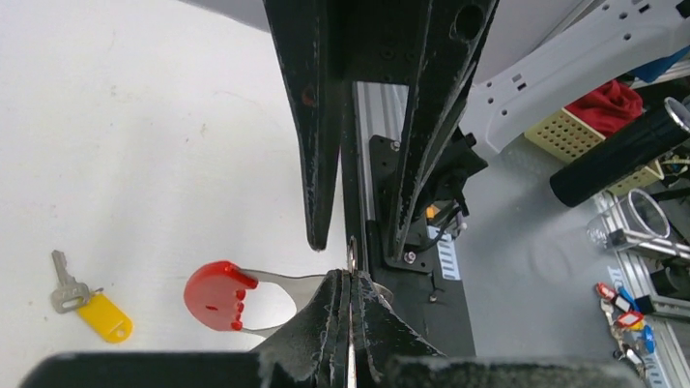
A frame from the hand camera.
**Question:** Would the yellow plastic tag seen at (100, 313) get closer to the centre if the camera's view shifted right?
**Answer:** no

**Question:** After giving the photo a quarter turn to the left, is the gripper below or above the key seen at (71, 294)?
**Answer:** above

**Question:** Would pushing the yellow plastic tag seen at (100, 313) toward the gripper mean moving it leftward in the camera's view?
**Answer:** no

